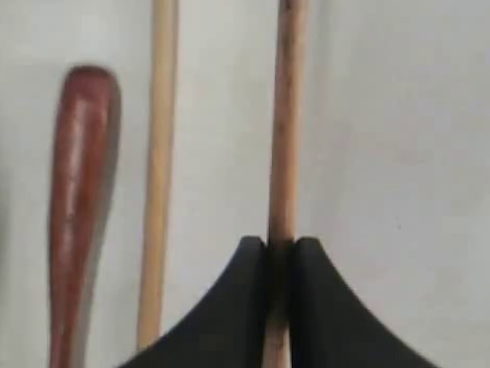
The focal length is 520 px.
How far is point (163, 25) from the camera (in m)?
0.15
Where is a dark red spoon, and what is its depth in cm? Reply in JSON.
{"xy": [78, 208], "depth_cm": 15.6}
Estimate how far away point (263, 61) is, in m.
0.16
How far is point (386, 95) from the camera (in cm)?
16.2
